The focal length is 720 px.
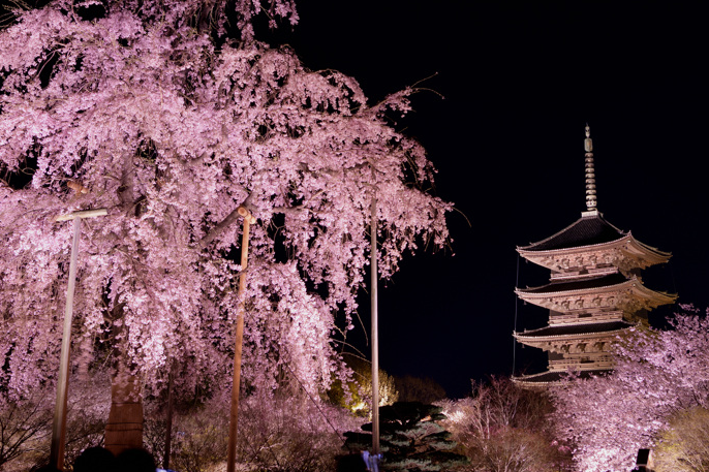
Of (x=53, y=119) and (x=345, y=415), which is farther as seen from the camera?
(x=345, y=415)

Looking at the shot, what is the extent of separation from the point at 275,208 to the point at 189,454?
8677 millimetres

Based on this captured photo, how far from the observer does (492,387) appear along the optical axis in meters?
39.7

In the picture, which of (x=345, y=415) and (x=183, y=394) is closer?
(x=183, y=394)

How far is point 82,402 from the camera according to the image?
20966 mm

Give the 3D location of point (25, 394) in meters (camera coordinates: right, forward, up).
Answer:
(-6.36, 14.03, -3.05)

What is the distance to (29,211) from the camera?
11488 mm

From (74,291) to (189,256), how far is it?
6.56ft

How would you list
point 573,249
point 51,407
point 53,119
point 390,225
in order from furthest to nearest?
1. point 573,249
2. point 51,407
3. point 390,225
4. point 53,119

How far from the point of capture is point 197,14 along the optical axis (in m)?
13.4

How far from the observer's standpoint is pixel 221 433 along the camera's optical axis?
64.3 ft

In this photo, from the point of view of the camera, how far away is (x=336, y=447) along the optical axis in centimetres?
1938

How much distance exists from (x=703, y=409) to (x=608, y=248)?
2006 cm

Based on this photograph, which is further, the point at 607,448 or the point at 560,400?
the point at 560,400

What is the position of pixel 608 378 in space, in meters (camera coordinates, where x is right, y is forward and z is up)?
(11.27, 32.36, -6.31)

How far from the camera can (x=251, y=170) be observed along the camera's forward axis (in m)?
12.5

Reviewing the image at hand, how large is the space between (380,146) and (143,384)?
584 centimetres

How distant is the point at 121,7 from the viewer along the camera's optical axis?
42.7 ft

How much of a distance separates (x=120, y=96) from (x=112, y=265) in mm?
2684

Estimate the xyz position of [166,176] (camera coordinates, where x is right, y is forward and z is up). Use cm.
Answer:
(-314, 1195, 100)

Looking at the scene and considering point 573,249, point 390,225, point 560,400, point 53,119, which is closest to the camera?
point 53,119

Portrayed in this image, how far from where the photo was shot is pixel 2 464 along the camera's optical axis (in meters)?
18.9

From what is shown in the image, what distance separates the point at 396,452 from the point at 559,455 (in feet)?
50.4
